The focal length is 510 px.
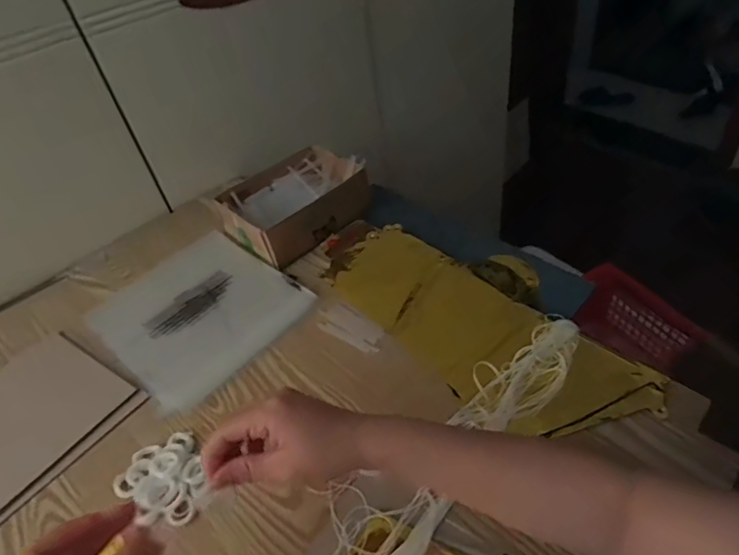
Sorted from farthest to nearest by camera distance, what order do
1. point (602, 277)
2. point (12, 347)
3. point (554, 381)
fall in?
point (602, 277), point (12, 347), point (554, 381)

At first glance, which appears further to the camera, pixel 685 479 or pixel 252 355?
pixel 252 355

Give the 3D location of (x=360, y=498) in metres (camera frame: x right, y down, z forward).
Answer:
(-0.007, 0.201, 0.470)

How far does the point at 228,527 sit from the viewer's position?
1.545 ft

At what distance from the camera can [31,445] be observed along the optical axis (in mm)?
561

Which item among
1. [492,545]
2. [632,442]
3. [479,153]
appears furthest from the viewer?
[479,153]

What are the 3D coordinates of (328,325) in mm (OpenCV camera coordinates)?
(-48, 57, 625)

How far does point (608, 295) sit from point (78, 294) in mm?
961

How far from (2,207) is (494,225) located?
1.102 meters

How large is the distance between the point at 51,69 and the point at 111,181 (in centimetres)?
14.9

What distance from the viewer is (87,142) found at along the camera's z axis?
27.64 inches

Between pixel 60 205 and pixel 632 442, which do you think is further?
pixel 60 205

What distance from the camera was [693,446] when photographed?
0.459 m

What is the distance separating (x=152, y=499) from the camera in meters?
0.484

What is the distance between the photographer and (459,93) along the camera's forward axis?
127.0 centimetres

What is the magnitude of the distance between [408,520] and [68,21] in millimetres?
690

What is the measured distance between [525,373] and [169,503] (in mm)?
368

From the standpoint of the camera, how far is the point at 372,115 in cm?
109.1

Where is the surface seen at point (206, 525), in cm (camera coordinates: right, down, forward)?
(-14.4, 22.3, 47.3)

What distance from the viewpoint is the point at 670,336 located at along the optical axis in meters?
0.977

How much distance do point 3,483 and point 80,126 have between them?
0.427 meters

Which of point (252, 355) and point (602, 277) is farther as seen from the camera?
point (602, 277)

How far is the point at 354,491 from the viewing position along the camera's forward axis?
1.558ft
